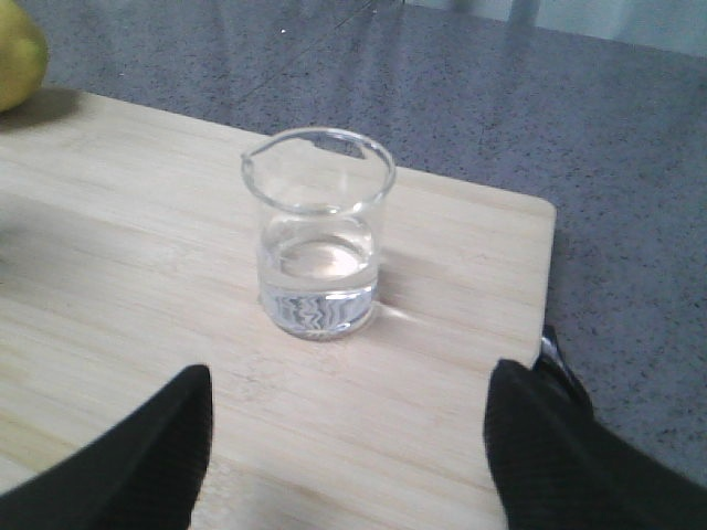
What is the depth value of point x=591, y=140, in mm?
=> 356
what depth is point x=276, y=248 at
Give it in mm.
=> 171
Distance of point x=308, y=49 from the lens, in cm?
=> 44.7
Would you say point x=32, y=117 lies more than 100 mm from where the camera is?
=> Yes
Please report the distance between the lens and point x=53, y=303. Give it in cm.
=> 20.1
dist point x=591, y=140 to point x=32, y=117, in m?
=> 0.336
